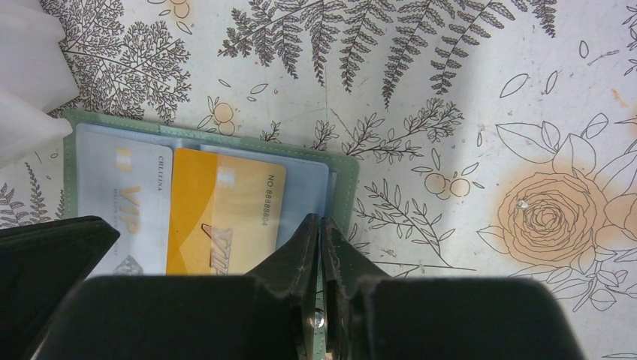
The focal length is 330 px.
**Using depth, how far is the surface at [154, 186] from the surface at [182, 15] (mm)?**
Approximately 85 mm.

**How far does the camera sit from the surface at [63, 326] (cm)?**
Its depth is about 3.1 cm.

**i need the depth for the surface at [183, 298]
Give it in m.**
Depth: 0.032 m.

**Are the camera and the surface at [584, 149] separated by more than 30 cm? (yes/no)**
No

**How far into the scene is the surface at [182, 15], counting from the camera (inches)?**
It's about 6.1 in away.

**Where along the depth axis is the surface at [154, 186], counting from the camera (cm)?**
Depth: 16.5 cm.

